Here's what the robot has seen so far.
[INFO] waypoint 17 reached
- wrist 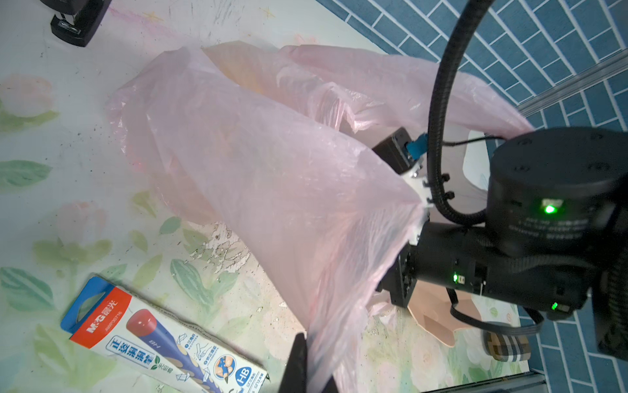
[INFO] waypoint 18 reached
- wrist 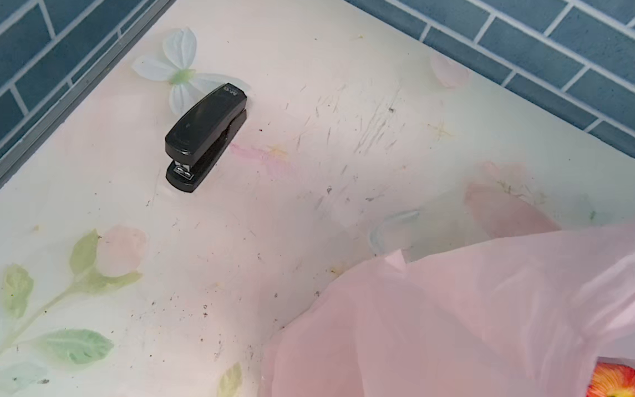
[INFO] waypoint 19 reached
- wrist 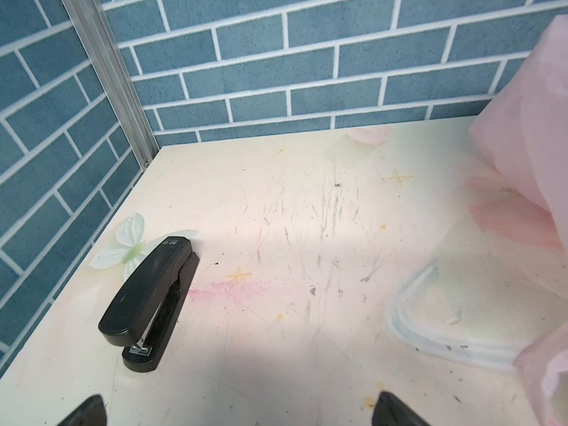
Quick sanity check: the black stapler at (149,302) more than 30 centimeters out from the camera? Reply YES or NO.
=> NO.
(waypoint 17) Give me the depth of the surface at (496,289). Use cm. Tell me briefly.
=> Somewhere near 16.8 centimeters.
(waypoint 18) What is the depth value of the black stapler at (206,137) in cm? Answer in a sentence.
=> Its depth is about 32.8 centimeters.
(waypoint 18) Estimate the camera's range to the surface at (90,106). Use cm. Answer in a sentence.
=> That's 36.8 centimeters.
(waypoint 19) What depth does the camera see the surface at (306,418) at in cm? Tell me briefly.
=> Estimated at 15.7 centimeters.
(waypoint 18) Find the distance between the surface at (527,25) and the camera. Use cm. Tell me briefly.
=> 52.2 centimeters from the camera.
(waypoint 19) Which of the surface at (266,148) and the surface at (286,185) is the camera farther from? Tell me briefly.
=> the surface at (266,148)
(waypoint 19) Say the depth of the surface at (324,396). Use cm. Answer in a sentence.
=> The camera is 16.6 centimeters from the surface at (324,396).
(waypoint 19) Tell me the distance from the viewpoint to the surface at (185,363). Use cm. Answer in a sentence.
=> The camera is 18.2 centimeters from the surface at (185,363).
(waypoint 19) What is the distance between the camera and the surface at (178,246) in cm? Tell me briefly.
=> Somewhere near 22.4 centimeters.
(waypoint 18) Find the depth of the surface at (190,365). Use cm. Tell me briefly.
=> About 26.7 centimeters from the camera.
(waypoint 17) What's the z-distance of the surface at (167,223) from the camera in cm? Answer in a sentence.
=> The depth is 25.9 centimeters.
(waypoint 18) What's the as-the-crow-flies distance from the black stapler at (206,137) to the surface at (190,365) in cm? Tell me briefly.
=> Roughly 17.9 centimeters in a straight line.
